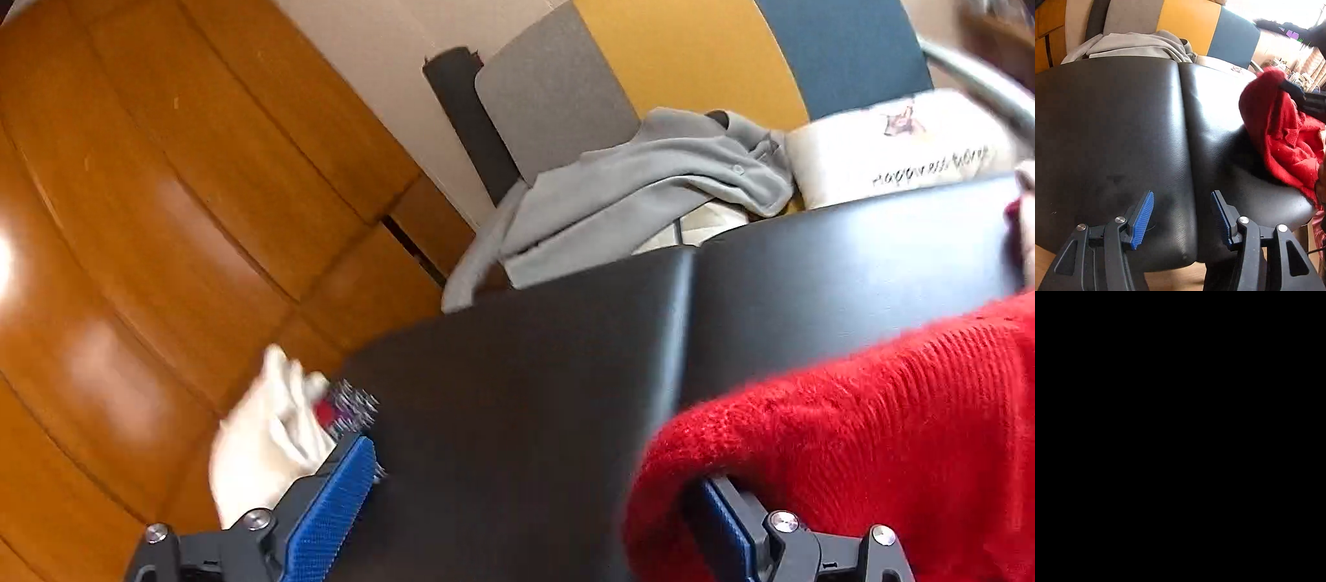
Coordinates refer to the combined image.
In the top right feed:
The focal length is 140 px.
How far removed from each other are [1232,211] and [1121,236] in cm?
7.1

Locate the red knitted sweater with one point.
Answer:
(1281,134)

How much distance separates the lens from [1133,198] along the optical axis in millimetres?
120

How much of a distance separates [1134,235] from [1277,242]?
0.08 m

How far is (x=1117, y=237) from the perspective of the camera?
5.5 centimetres

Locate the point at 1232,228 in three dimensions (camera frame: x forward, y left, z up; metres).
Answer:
(0.064, -0.030, -0.047)

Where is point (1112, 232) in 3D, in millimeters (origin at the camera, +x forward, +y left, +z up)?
(57, 38, -46)

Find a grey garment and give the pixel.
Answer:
(1140, 45)

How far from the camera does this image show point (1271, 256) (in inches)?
1.78

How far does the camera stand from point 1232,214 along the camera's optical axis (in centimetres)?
7.7

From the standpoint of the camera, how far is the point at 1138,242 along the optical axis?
65mm

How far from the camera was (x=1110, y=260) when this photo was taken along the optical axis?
1.52 inches

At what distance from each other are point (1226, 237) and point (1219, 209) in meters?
0.02

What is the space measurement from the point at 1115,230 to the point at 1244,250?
68 millimetres

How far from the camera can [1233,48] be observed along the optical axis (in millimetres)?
837

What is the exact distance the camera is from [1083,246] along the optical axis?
0.04 m
